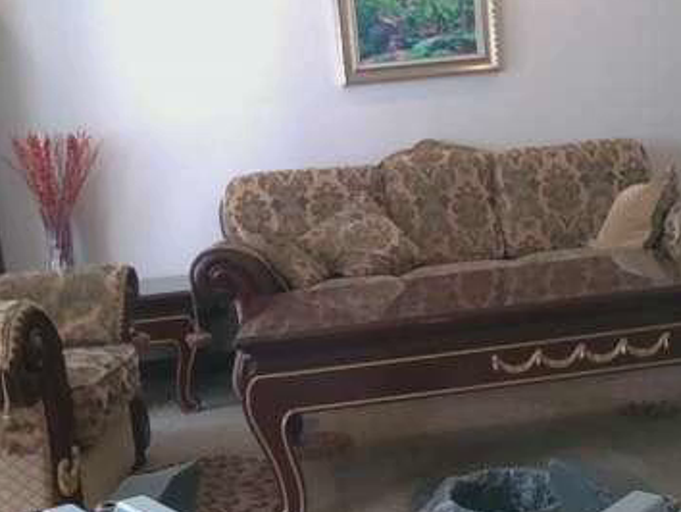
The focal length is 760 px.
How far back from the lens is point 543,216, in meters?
approx. 3.588 m
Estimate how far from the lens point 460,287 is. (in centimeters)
approx. 223.8 cm
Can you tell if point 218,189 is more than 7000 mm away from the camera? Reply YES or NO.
NO
